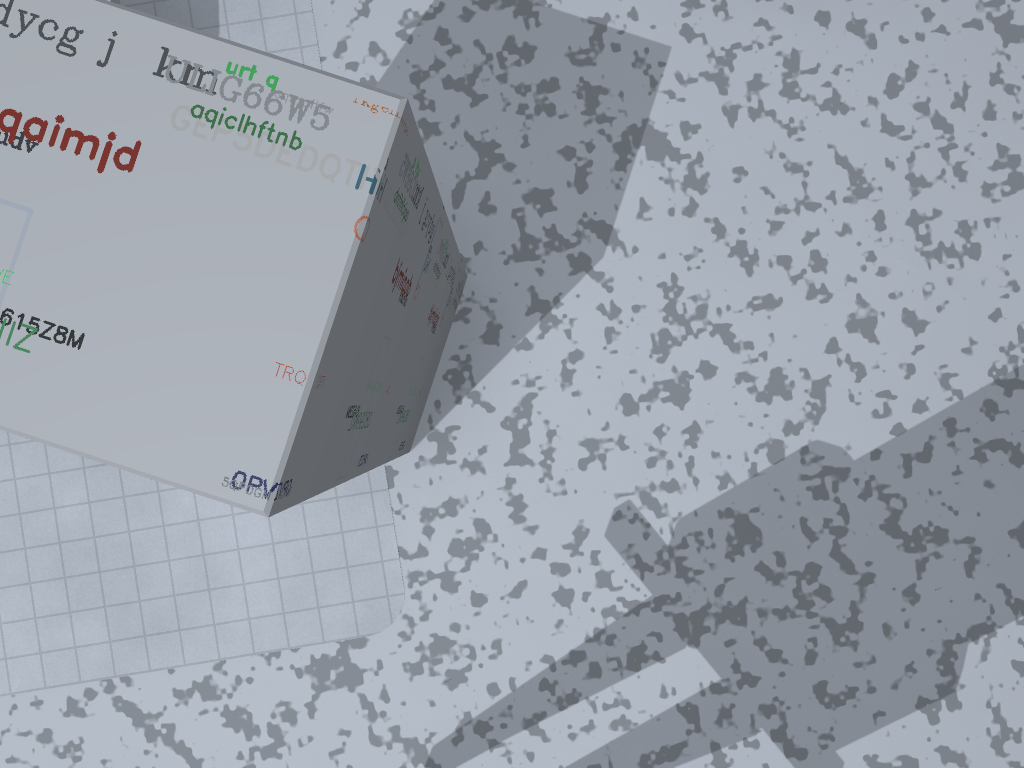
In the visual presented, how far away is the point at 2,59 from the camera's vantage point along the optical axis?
0.13 m

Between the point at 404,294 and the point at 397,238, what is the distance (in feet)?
0.10

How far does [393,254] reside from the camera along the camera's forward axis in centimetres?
16.1

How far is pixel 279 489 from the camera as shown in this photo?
0.433 ft

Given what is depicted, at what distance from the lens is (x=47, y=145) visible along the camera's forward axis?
5.16 inches

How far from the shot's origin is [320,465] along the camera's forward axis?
0.517ft

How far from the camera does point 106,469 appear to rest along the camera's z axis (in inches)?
12.38

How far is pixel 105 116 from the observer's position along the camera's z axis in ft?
0.43

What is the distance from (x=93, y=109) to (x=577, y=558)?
8.94 inches

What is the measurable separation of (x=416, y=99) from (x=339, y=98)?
0.645 feet

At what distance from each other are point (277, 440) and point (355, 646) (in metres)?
0.20

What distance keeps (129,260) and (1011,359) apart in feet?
0.99

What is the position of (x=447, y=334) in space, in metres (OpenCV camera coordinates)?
(-0.023, -0.018, 0.311)

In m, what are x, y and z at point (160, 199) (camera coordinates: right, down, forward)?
(-0.052, -0.027, 0.131)

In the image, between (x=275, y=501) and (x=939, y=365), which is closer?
(x=275, y=501)

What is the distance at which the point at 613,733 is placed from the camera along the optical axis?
0.31 meters

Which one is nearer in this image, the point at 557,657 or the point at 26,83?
the point at 26,83

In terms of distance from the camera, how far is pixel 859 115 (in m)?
0.32

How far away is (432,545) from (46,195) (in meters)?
0.21

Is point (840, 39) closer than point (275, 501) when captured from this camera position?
No

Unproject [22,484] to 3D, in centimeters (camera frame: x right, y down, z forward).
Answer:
(-17.5, 3.6, 31.4)
